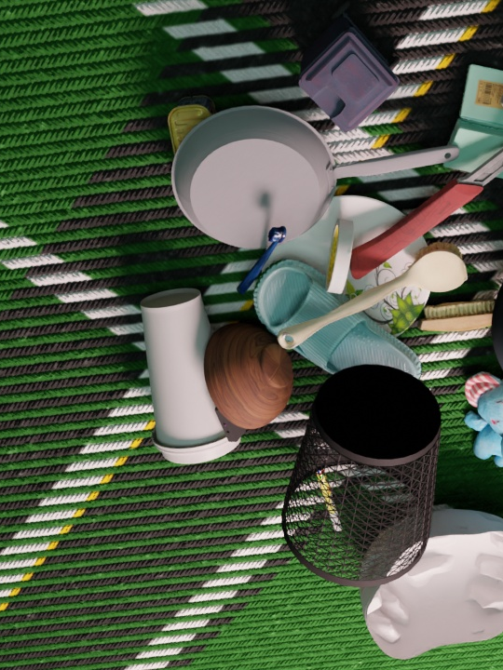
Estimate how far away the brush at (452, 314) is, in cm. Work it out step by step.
Edge pixels: (422, 321), (492, 315)
True size parallel to the image plane ≈ 9.8 cm
Size in the image = √((492 − 422)² + (321 − 315)²) = 70 px
Focal length ≈ 850 px
Distance from the camera = focal length × true size / size in the image = 850 × 9.8 / 70 = 119.0 cm
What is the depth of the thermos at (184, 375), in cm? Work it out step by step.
Edge pixels: (156, 292), (209, 462)
True size parallel to the image plane ≈ 24.5 cm
Size in the image = √((209 − 156)² + (462 − 292)²) = 178 px
Distance from the camera = focal length × true size / size in the image = 850 × 24.5 / 178 = 117.0 cm
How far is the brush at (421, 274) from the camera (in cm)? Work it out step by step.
Edge pixels: (278, 332), (465, 263)
True size parallel to the image plane ≈ 25.3 cm
Size in the image = √((465 − 278)² + (332 − 263)²) = 199 px
Distance from the camera = focal length × true size / size in the image = 850 × 25.3 / 199 = 108.1 cm
